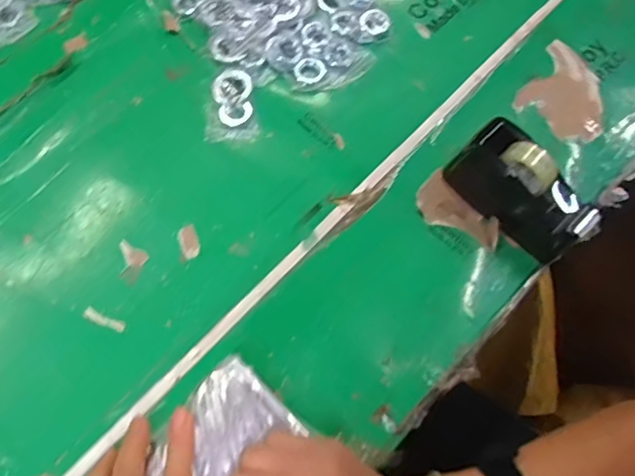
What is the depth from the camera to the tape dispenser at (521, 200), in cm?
45.7
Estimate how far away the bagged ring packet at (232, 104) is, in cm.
51.2
